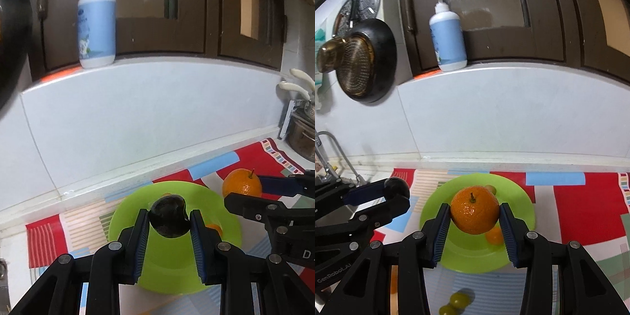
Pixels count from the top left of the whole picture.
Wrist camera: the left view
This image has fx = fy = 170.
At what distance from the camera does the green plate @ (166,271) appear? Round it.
22 centimeters
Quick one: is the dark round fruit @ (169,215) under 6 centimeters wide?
Yes
